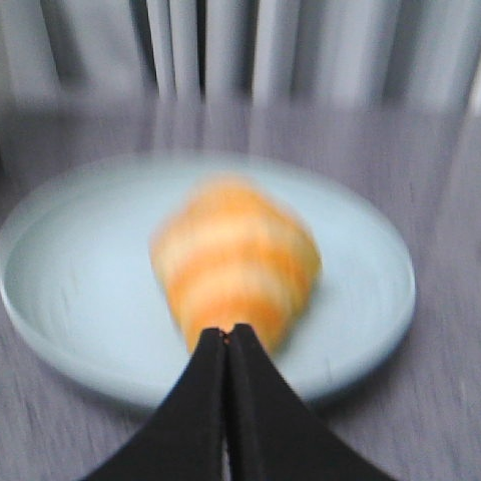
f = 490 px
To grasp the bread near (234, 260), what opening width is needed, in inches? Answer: Roughly 3.1in
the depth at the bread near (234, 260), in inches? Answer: Roughly 8.4in
